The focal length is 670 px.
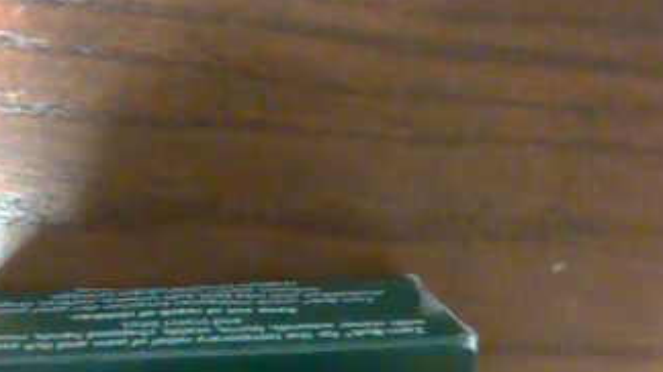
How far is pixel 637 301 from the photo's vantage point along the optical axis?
0.352 ft

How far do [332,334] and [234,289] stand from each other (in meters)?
0.023

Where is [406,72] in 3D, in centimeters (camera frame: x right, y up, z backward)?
(1.0, 1.5, -9.5)

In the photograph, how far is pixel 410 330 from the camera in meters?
0.074

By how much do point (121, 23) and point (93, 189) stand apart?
2.3cm

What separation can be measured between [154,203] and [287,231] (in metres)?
0.019

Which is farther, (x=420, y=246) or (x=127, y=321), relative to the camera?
(x=420, y=246)

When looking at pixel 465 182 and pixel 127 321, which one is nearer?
pixel 127 321

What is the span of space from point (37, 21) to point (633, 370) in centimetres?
10.1

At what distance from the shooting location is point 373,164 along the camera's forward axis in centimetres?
9.6

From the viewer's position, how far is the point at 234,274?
0.094m

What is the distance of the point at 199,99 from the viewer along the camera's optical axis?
0.089 m

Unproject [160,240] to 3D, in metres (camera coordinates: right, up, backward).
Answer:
(-0.024, -0.008, -0.091)

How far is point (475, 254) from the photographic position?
10.1 cm

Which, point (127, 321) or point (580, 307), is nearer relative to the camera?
point (127, 321)

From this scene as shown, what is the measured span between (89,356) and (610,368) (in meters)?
0.080

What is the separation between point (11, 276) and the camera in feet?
0.286

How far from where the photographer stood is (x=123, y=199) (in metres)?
0.089

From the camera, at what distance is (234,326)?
0.075m

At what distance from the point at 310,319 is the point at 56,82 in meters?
0.046

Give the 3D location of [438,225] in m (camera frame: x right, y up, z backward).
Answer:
(0.015, -0.006, -0.099)
